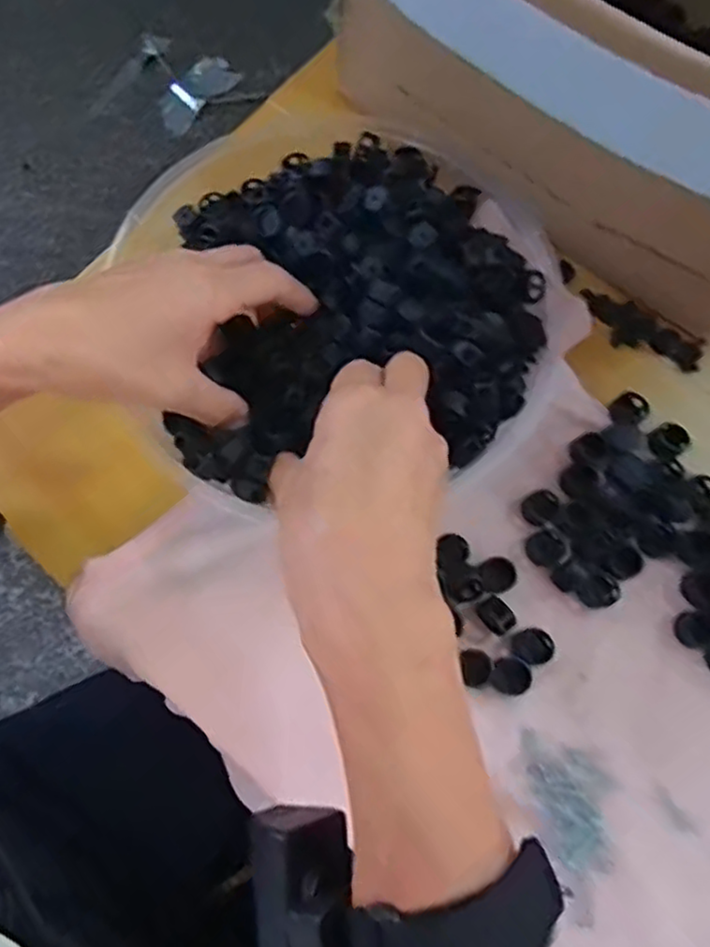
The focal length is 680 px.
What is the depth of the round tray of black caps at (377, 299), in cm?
35.5
